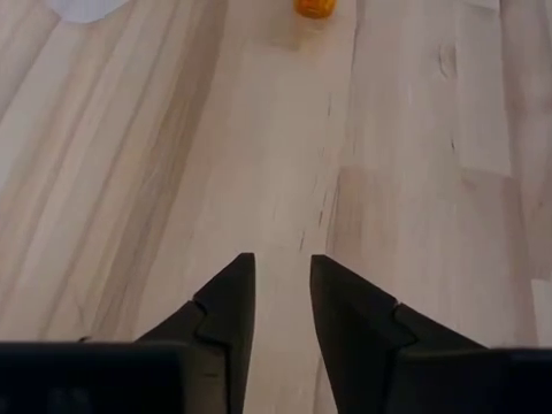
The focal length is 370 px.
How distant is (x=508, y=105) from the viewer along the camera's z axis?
0.327m

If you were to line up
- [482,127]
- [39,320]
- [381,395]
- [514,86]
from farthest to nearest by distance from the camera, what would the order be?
[514,86]
[482,127]
[39,320]
[381,395]

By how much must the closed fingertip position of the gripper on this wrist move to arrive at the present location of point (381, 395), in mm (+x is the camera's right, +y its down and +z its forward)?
(14, 12, -46)

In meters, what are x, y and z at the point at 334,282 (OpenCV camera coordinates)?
(0.013, 0.017, 0.086)

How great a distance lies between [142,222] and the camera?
244 mm

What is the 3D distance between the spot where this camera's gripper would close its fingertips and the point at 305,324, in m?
0.133

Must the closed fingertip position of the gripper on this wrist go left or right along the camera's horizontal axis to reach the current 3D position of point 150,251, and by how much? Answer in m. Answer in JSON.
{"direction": "left", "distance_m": 0.086}

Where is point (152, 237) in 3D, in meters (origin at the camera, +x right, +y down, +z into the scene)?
(-0.082, 0.020, 0.241)

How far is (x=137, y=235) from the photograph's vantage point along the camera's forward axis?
0.788ft

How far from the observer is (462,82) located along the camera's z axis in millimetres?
332

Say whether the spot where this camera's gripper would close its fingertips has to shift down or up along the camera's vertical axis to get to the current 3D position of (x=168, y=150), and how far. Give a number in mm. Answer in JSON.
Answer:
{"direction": "up", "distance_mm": 62}

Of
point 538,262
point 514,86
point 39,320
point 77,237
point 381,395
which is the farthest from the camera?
point 514,86

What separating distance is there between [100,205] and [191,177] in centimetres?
6.4

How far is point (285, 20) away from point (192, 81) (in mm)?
109

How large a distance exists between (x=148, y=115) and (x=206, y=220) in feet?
0.319

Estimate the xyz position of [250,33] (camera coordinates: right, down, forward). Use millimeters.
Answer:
(-23, -151, 325)

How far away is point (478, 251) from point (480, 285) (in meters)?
0.025

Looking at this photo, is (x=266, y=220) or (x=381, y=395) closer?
(x=381, y=395)

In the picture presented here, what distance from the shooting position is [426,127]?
1.005 ft

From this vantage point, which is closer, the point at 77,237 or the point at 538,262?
the point at 77,237

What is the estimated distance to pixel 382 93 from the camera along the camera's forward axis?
0.315m

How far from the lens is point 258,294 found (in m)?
0.235

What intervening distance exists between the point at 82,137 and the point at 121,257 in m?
0.099

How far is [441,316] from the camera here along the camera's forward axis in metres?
0.245

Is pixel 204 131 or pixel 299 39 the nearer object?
pixel 204 131

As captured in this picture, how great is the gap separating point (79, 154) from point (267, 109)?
144 millimetres

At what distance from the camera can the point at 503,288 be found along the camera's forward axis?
0.847 feet
